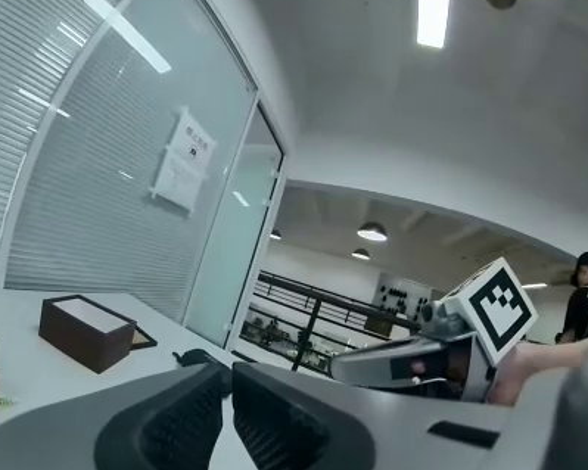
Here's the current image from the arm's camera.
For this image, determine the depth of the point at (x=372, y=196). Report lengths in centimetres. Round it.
~259 centimetres

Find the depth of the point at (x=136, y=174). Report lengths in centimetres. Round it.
~78 centimetres

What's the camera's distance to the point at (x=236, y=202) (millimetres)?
~1851 millimetres

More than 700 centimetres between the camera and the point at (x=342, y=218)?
No

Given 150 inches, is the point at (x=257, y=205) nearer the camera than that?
Yes

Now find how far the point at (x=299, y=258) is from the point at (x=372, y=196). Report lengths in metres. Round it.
~2.44 metres

